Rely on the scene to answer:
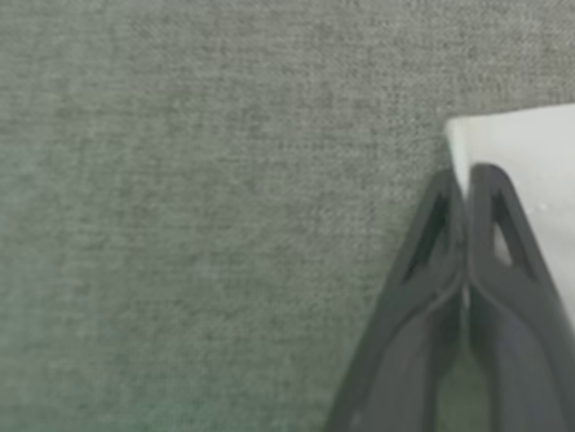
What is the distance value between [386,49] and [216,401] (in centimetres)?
6.2

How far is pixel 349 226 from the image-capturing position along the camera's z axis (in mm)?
99

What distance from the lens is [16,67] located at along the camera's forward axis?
113mm

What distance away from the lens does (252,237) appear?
0.330 ft

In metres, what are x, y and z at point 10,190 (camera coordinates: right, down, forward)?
(-0.040, -0.004, 0.107)

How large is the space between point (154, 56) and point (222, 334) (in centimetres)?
4.7

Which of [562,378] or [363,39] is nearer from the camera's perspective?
[562,378]

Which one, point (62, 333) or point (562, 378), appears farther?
point (62, 333)

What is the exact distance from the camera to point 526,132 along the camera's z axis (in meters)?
0.101

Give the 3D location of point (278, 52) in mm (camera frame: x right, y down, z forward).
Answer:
(-1, -28, 109)

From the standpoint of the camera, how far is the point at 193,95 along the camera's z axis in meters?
0.108

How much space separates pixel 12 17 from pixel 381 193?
6.9cm

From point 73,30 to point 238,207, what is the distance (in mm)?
42

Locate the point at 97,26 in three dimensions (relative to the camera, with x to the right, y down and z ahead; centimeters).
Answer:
(-3.1, -3.2, 11.4)

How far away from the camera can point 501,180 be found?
0.094 metres

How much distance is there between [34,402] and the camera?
98 mm

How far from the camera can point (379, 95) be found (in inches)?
4.14

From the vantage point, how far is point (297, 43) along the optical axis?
10.9 centimetres

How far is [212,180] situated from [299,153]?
0.045 ft
